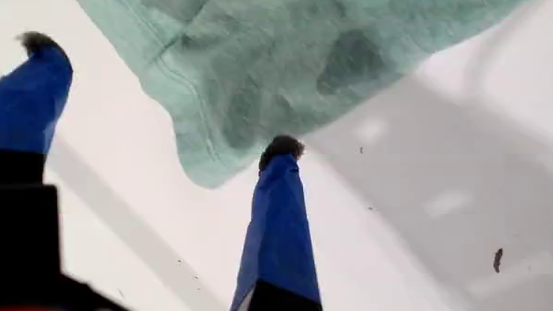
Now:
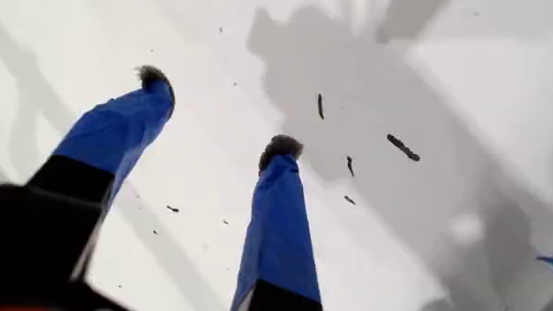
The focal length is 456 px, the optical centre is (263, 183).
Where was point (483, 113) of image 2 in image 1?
out of view
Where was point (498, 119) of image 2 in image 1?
out of view
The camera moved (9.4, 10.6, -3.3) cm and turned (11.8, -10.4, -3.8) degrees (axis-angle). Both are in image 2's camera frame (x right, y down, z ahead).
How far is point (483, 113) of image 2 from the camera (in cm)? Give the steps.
Match in image 1: out of view, so can't triangulate
Depth ≈ 15.4 cm
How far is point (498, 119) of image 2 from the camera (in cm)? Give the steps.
Match in image 1: out of view, so can't triangulate
Depth ≈ 15.2 cm
